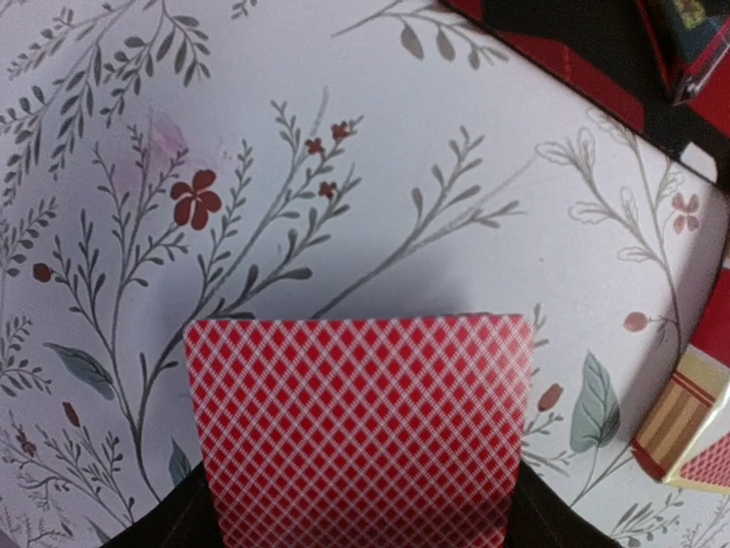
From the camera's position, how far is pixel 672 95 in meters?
0.070

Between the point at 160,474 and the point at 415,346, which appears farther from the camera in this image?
the point at 160,474

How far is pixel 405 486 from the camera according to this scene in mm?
66

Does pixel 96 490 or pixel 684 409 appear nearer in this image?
pixel 684 409

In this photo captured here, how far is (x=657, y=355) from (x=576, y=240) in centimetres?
4.5

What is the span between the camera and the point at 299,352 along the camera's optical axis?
0.064 meters

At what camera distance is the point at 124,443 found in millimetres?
103

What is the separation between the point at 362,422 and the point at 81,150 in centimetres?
10.2

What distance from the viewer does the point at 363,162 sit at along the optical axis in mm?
83

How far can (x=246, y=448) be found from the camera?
0.215 feet

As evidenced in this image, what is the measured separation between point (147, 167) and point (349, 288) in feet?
0.196

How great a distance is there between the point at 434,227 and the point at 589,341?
5.0 cm

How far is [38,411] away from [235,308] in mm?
104

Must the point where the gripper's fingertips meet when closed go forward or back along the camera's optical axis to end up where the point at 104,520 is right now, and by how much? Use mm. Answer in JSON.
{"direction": "forward", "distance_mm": 20}

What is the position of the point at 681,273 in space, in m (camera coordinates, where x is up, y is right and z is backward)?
(-0.001, 0.086, -0.081)

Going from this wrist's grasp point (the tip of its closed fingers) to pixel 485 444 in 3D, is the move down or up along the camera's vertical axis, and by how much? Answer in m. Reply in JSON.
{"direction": "up", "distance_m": 0.019}

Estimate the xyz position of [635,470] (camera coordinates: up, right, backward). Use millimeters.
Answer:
(-65, 88, -92)

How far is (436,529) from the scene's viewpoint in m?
0.067

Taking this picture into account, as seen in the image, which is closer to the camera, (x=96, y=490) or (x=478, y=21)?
(x=478, y=21)

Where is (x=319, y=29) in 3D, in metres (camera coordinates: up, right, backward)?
(0.055, -0.010, -0.078)

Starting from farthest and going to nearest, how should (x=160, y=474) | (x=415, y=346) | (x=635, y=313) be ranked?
(x=160, y=474) > (x=635, y=313) > (x=415, y=346)

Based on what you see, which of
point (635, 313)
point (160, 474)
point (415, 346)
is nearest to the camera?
point (415, 346)

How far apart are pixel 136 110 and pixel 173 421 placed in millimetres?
88

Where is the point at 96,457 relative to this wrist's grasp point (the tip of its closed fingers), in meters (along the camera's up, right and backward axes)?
(-0.016, -0.096, -0.013)

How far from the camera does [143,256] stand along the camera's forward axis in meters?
0.091

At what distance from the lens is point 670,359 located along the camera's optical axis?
0.279 ft

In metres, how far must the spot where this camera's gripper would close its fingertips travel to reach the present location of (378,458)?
0.033
